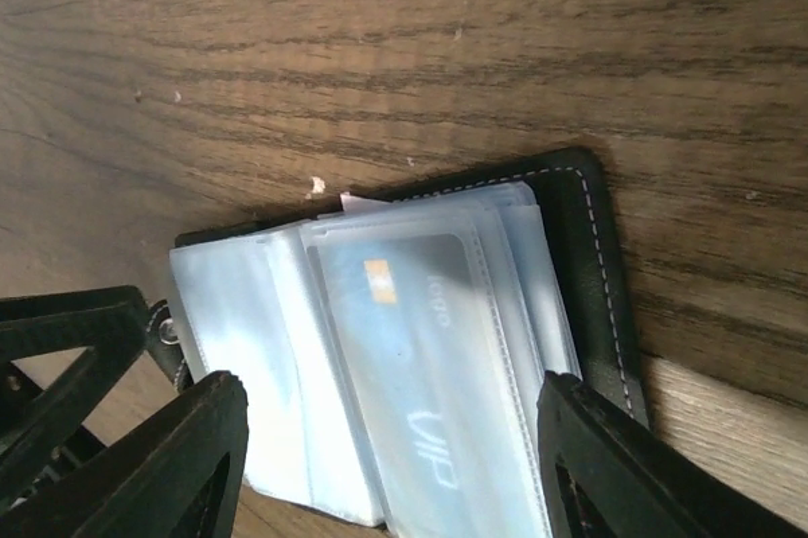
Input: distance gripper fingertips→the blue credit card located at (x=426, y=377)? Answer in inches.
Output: From the end effector fingertips to the blue credit card located at (x=426, y=377) it is 1.1 in.
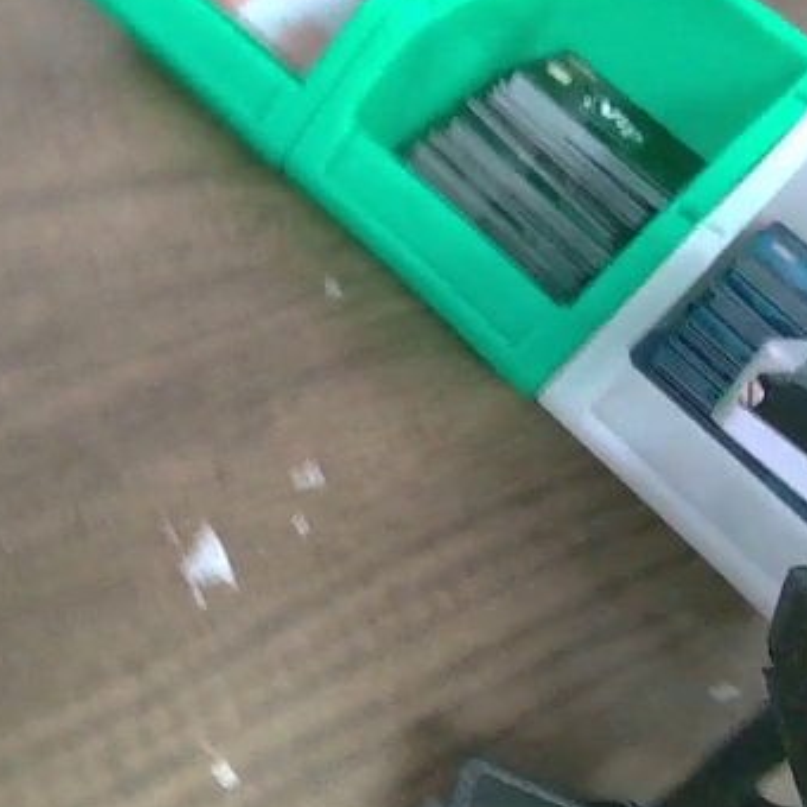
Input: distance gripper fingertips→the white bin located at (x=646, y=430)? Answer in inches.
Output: From the end effector fingertips to the white bin located at (x=646, y=430) it is 8.6 in.
